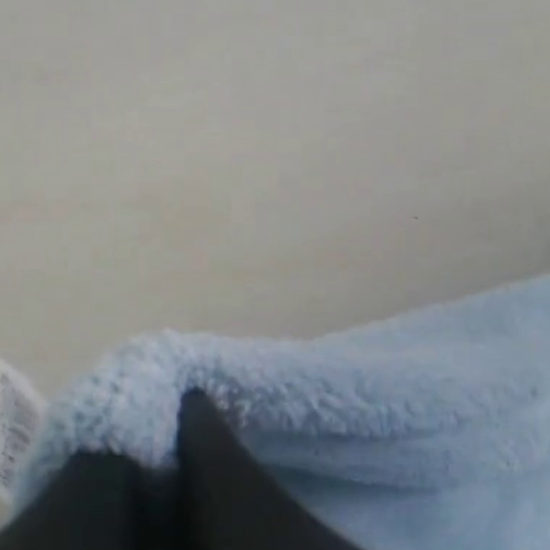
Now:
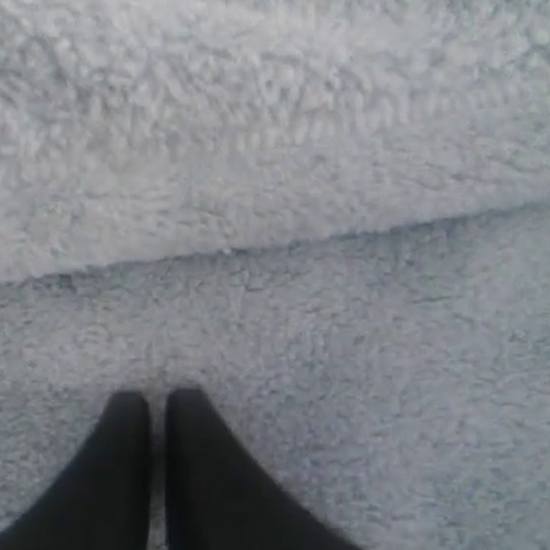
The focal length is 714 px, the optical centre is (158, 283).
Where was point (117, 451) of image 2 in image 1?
on the gripper
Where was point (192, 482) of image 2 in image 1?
on the gripper
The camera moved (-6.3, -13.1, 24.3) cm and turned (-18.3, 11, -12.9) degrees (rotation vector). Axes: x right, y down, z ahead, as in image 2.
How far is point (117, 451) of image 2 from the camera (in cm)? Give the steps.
In image 1: it moves with the camera, so can't triangulate
Estimated depth ≈ 9.3 cm
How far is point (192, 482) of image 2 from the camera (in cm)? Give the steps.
In image 1: it moves with the camera, so can't triangulate
Estimated depth ≈ 8.6 cm
